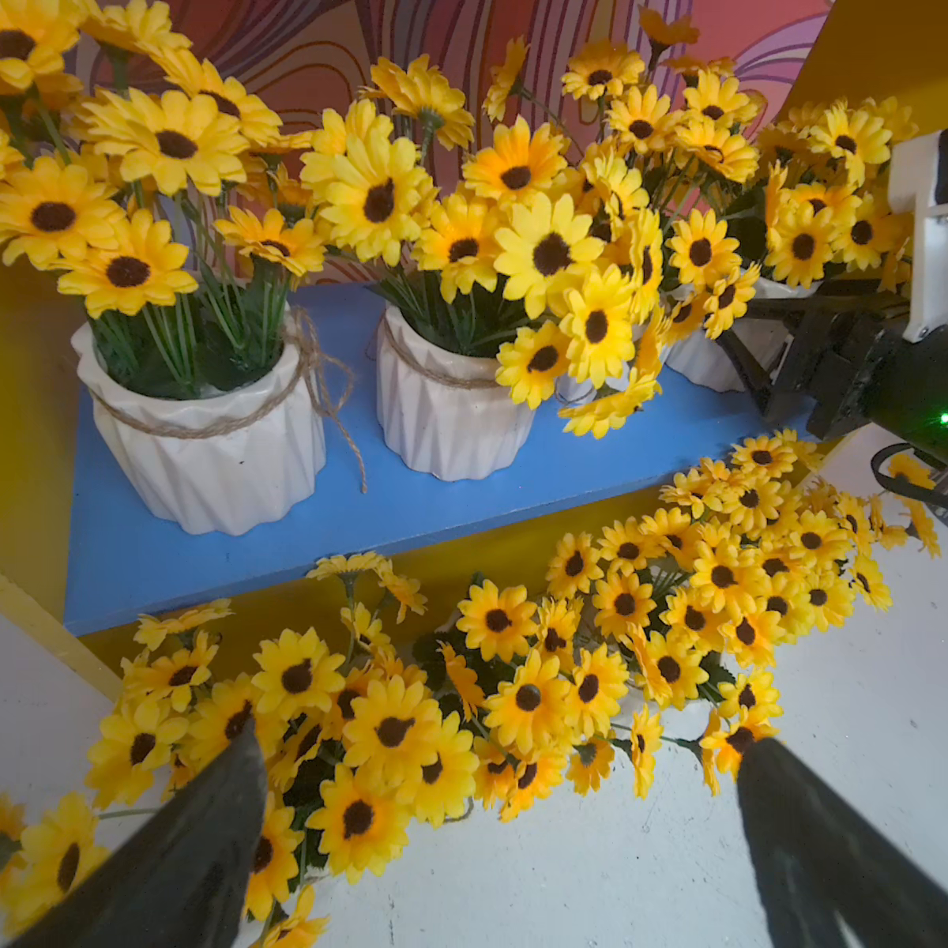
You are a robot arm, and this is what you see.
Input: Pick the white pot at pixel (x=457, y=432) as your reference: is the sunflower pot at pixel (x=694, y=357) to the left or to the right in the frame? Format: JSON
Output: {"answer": "right"}
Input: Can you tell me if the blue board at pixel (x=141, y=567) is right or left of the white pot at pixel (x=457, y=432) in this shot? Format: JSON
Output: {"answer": "left"}
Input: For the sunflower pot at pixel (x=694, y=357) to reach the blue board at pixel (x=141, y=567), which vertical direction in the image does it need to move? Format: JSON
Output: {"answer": "down"}
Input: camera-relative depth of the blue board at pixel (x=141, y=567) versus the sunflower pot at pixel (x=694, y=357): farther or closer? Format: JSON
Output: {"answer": "closer"}
